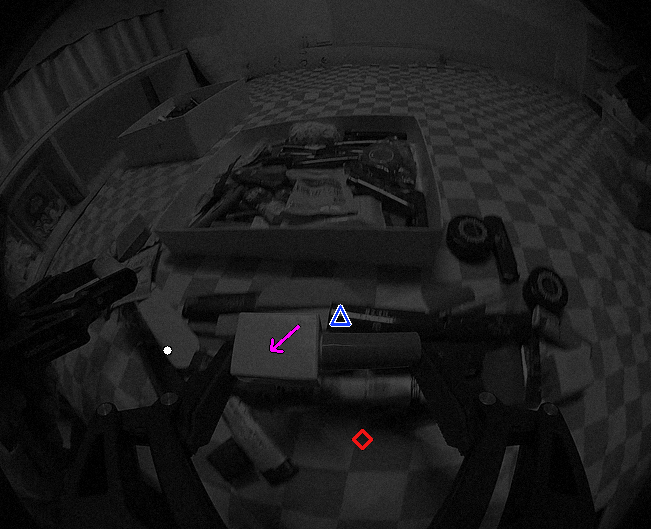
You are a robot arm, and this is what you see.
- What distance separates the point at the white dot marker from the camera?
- 18.6 cm
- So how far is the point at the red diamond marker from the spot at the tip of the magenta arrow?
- 9.8 cm
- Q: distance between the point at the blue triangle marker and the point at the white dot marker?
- 15.8 cm
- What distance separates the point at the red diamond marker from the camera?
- 14.1 cm
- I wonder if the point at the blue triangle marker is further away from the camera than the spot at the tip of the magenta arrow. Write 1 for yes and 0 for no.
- 1
